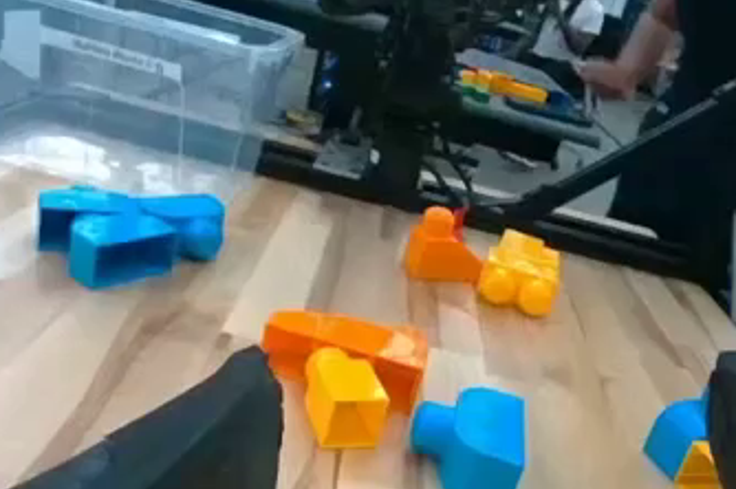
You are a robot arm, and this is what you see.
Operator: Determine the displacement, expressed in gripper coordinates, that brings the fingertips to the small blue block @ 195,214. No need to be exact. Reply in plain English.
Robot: In the gripper frame, the offset from the fingertips to the small blue block @ 195,214 is 18 cm left, 9 cm down and 40 cm forward.
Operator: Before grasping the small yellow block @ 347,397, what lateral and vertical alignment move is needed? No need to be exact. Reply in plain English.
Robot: 5 cm left and 13 cm down should do it.
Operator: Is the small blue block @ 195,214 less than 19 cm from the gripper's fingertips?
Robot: no
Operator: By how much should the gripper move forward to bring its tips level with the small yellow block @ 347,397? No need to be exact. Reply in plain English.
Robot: It's 22 cm.
